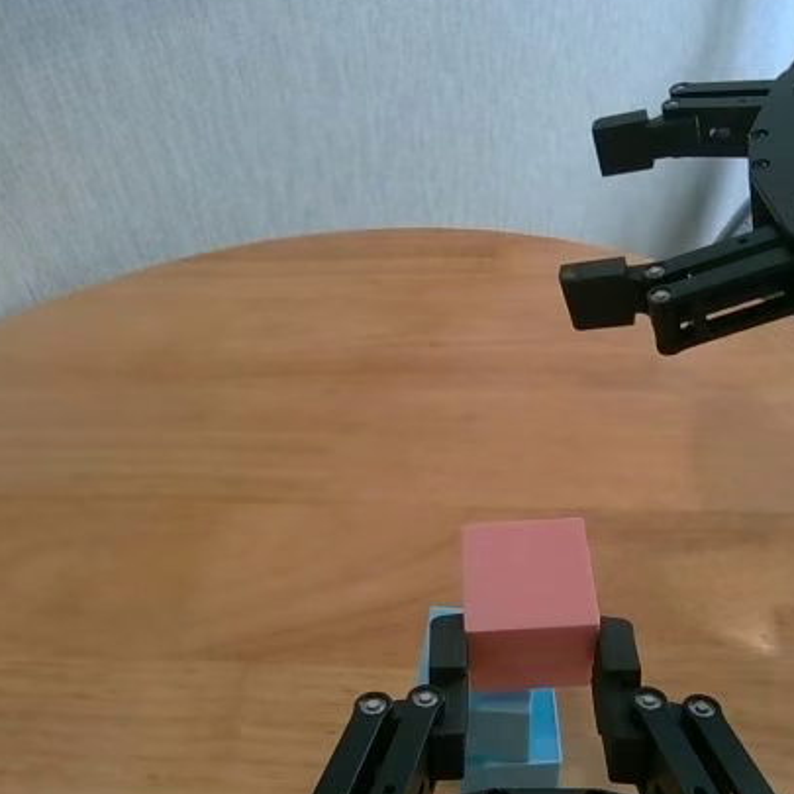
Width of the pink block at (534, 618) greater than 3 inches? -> No.
